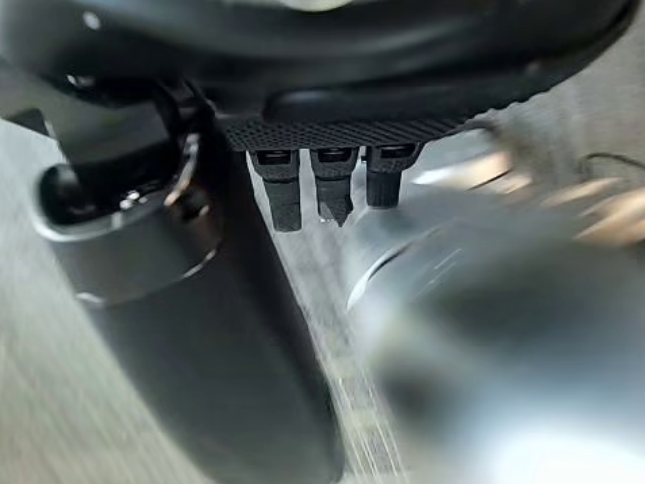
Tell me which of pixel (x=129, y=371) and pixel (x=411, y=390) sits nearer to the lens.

Pixel (x=129, y=371).

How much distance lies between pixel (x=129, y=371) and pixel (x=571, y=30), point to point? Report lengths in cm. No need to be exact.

About 10 cm.

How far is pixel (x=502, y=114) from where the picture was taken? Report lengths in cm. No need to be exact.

About 60 cm.

